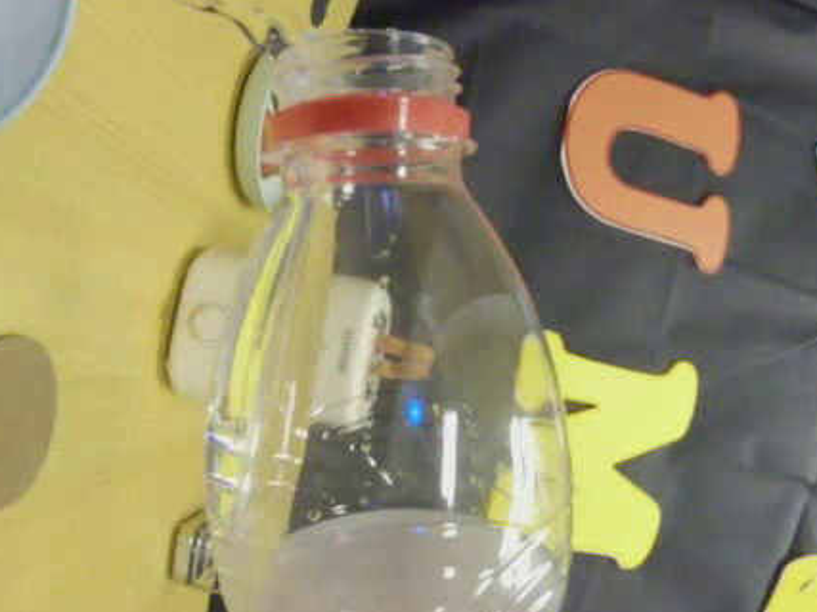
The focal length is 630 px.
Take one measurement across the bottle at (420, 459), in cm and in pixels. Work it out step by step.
Physical size ≈ 5.8 cm
Edges: (209, 459), (567, 459)
Size in pixels = 567 − 209 = 358 px
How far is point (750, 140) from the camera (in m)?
0.854
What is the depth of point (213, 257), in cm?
49.0
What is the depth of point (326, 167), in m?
0.093
